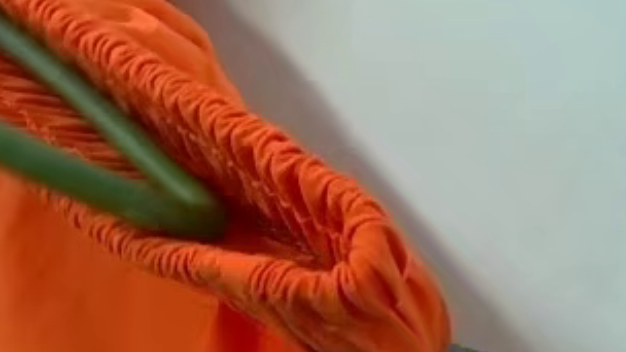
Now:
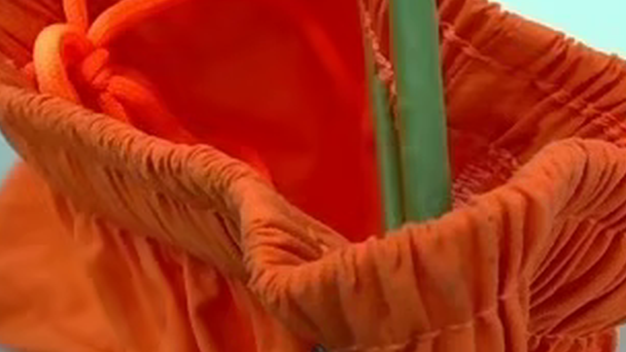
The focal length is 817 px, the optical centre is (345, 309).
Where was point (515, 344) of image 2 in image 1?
on the gripper
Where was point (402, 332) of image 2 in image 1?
moved
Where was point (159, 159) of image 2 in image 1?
moved
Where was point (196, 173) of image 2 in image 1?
moved
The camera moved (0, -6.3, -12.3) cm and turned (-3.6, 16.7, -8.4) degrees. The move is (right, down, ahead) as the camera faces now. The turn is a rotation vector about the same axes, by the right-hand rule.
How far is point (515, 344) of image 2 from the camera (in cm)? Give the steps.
Same point in image 1: it moves with the camera, so can't triangulate
Depth ≈ 6.6 cm
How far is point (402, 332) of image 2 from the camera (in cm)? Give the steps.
Same point in image 1: it moved, so can't triangulate
Depth ≈ 6.4 cm
